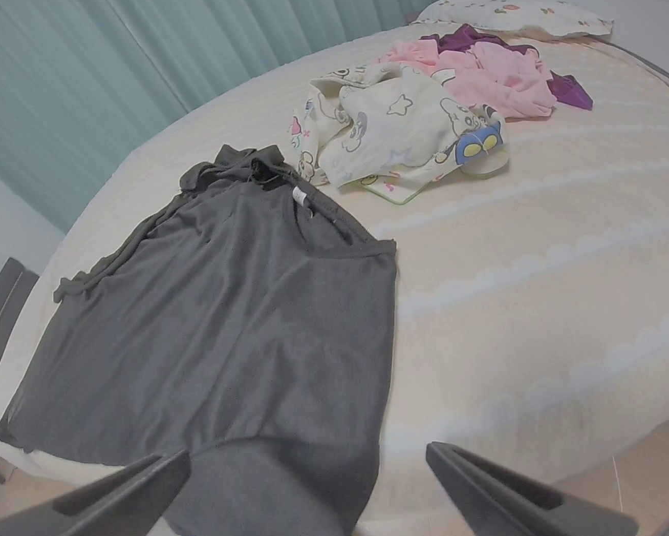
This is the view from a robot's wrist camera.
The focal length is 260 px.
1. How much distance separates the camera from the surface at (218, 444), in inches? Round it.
5 in.
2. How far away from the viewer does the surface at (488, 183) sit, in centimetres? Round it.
22 cm.
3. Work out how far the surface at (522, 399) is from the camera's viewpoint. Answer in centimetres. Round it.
11 cm.
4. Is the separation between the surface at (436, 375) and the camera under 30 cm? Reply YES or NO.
YES.
